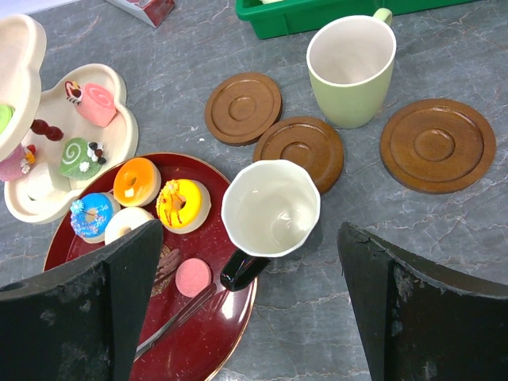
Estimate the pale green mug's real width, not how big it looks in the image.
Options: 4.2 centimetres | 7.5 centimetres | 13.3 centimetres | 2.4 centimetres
7.5 centimetres
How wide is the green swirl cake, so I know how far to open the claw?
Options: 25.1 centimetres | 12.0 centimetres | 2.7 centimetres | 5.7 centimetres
5.7 centimetres
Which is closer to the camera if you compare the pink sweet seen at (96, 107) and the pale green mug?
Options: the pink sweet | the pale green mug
the pale green mug
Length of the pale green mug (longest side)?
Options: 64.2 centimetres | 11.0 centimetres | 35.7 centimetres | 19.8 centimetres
11.0 centimetres
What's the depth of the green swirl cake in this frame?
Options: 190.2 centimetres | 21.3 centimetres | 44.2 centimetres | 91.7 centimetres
44.2 centimetres
